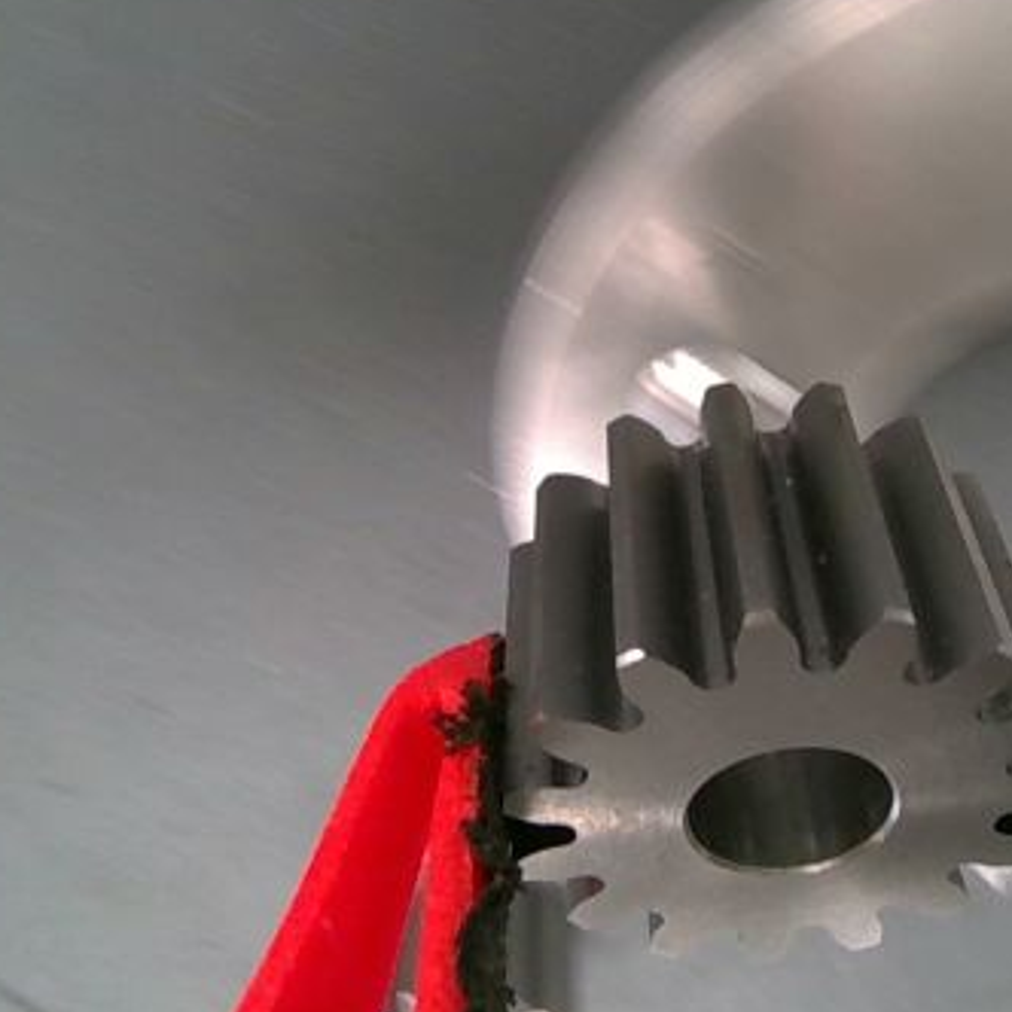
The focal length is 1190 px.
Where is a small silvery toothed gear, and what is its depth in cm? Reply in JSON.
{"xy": [794, 699], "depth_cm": 7.6}
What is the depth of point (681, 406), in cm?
14.3
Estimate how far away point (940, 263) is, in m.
0.134
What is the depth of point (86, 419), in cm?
14.3
